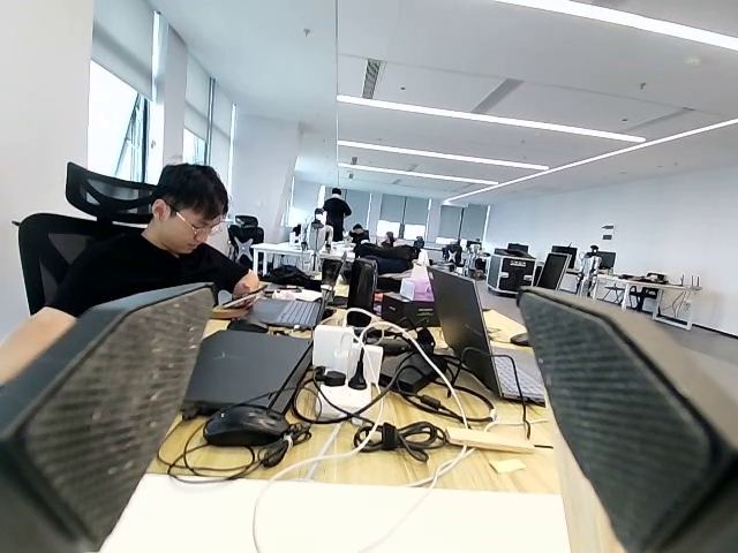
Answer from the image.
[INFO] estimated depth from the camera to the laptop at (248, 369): 66 centimeters
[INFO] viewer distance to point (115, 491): 6 centimeters
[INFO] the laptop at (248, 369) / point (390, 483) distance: 35 centimeters
